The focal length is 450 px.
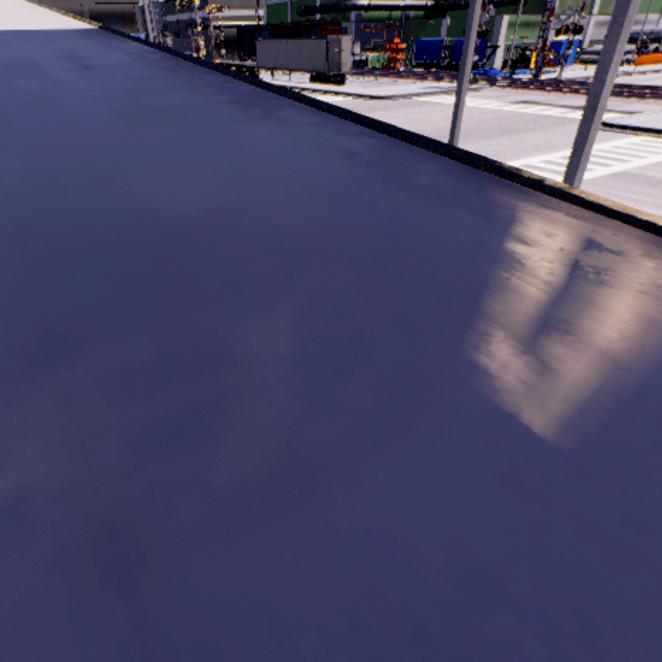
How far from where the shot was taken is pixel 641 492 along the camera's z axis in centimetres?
54

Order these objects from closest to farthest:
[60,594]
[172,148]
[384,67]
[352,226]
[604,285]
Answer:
1. [60,594]
2. [604,285]
3. [352,226]
4. [172,148]
5. [384,67]

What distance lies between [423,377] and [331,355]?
0.14m

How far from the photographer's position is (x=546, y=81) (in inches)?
1644

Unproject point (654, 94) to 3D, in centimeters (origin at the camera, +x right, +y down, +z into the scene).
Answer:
(2042, -1489, 3189)

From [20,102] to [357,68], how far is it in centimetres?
6586

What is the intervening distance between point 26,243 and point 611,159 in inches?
787

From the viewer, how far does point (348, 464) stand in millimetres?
539

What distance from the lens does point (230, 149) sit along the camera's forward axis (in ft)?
5.17

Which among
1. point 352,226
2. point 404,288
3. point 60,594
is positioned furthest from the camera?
point 352,226

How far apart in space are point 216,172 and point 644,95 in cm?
3752

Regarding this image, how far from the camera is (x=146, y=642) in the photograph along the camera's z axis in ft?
1.19

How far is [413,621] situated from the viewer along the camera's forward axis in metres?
0.40

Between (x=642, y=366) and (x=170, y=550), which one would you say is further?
(x=642, y=366)

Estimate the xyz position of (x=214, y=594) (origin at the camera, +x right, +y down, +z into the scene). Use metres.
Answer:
(-0.11, 0.25, 0.40)

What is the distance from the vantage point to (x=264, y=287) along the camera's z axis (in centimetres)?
86

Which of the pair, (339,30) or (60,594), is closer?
(60,594)

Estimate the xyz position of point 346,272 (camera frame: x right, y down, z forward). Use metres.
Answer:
(0.03, -0.11, 0.92)

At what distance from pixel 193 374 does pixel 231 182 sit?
83 cm

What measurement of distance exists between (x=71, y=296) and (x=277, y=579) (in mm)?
634

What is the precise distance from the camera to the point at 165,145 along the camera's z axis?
1.58 metres

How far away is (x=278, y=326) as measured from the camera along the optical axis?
2.49 ft

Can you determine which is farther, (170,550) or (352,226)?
(352,226)
